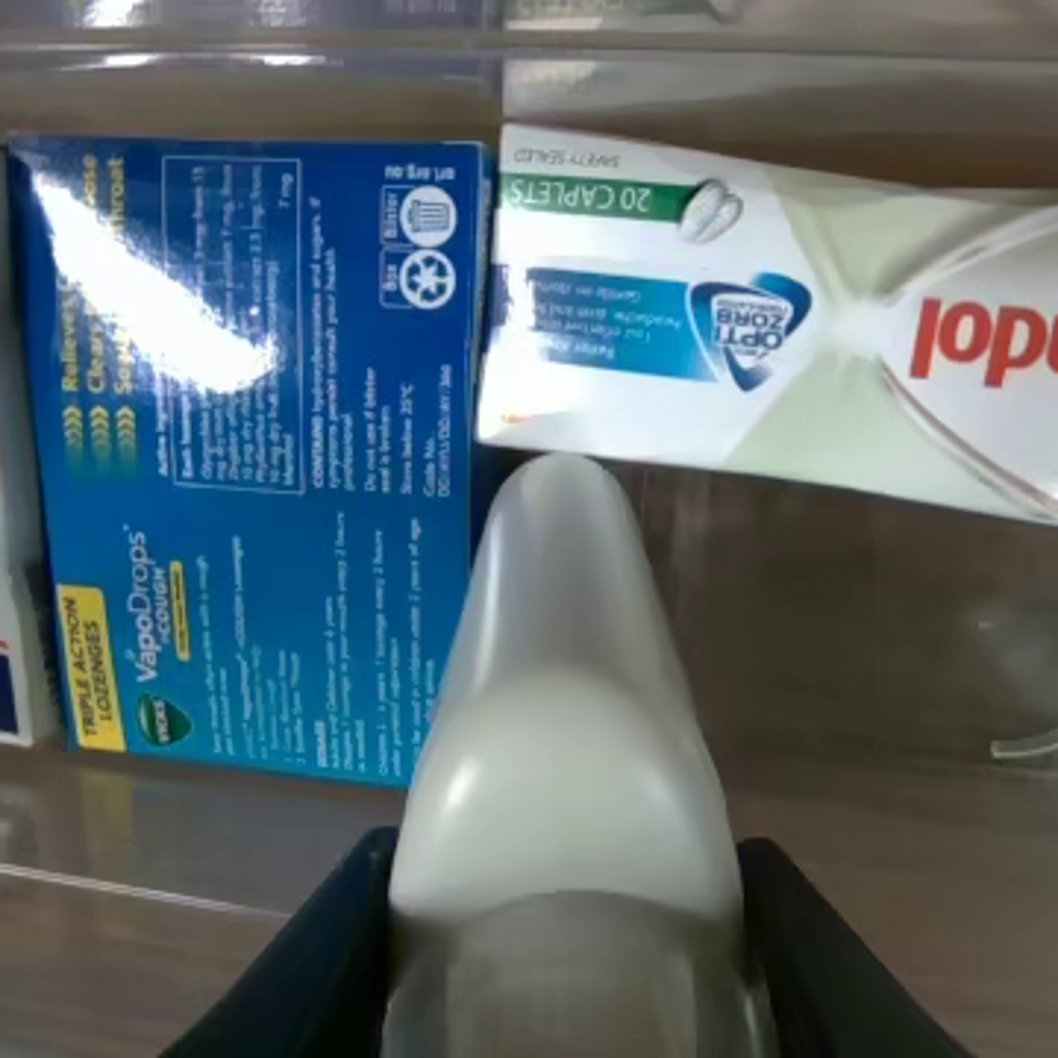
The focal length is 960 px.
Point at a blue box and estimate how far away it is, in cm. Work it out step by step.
Position in the image: (254, 274)
Edges: (240, 763), (250, 146)
Size in pixels = sqrt((250 - 240)**2 + (763 - 146)**2) = 617 px
Physical size ~ 10.7 cm
Depth = focal length * physical size / size in pixels = 960 * 10.7 / 617 = 16.6 cm
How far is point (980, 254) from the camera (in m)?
0.134
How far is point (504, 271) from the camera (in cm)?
14.9
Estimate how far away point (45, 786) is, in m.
0.195
